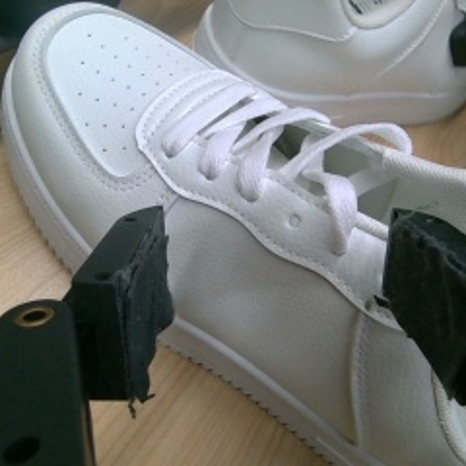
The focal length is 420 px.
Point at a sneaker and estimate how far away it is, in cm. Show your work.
Position in the image: (138, 131)
Edges: (198, 359), (337, 130)
Apparent span = sqrt((337 - 198)**2 + (359 - 130)**2) = 268 px
True span ~ 10.3 cm
Depth = focal length * true span / apparent span = 420 * 10.3 / 268 = 16.1 cm
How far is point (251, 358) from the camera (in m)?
0.15
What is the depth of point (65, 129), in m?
0.15
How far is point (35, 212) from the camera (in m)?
0.17
